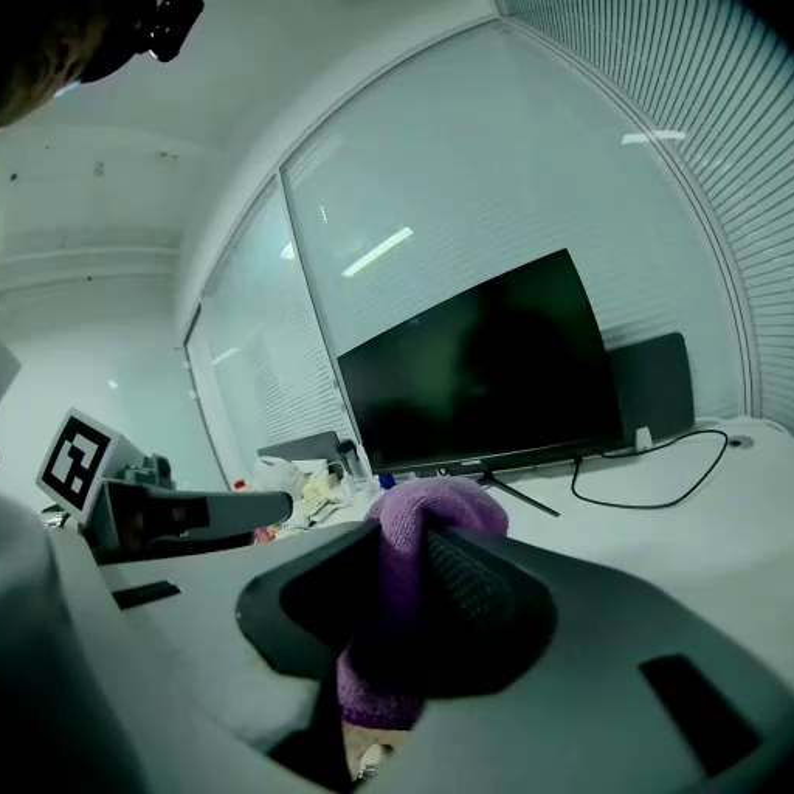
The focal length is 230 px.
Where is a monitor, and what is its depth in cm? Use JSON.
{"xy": [478, 372], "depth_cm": 46.7}
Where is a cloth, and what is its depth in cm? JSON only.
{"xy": [407, 586], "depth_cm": 9.3}
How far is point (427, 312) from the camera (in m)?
0.503
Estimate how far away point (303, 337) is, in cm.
94.8
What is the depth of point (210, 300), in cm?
144.9
